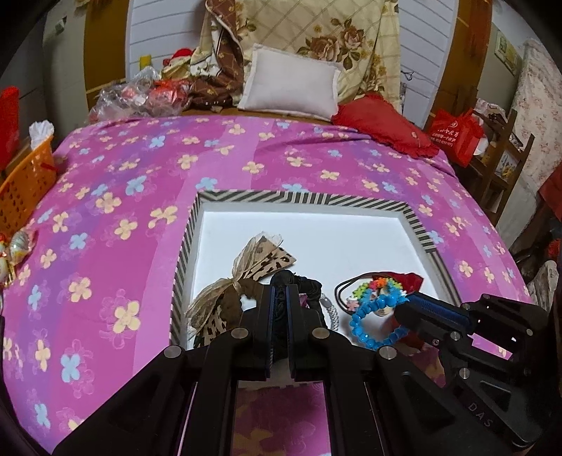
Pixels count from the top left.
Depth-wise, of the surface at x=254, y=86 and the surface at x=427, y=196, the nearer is the surface at x=427, y=196.
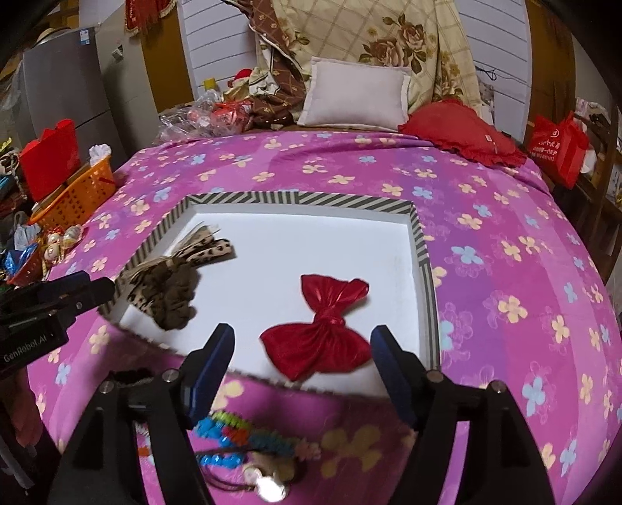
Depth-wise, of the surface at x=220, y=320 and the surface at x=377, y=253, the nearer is the surface at x=220, y=320.
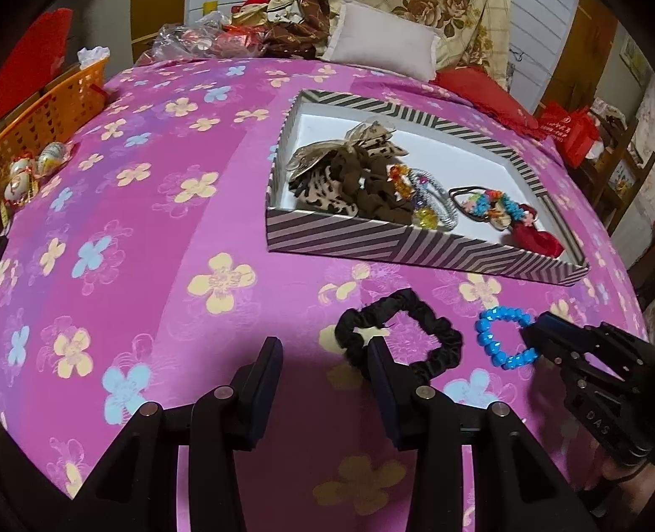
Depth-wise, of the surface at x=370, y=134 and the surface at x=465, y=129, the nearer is the surface at x=370, y=134.
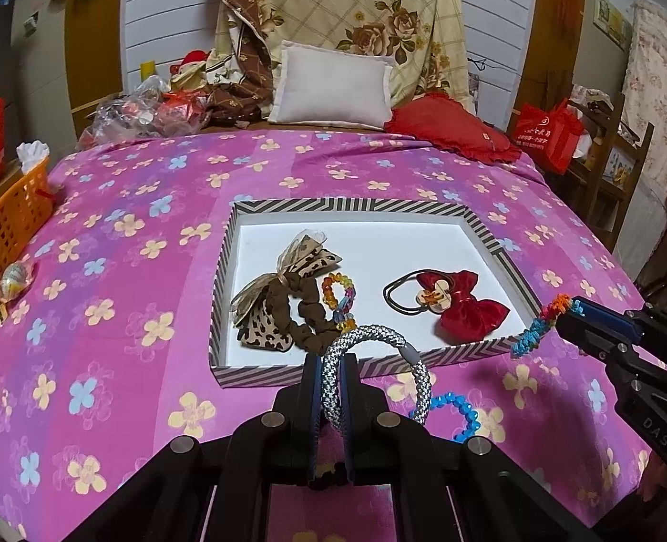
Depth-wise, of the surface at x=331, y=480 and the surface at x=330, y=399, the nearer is the surface at x=330, y=399.
